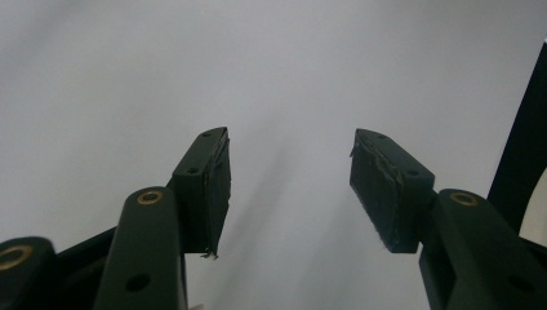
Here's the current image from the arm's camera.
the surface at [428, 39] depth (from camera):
20.1 centimeters.
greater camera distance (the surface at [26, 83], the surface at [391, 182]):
The surface at [26, 83].
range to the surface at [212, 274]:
14.9 centimeters.
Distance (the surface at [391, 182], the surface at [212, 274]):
11.0 centimeters.
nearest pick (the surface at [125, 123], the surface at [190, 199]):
The surface at [190, 199].
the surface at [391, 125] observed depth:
18.1 centimeters.
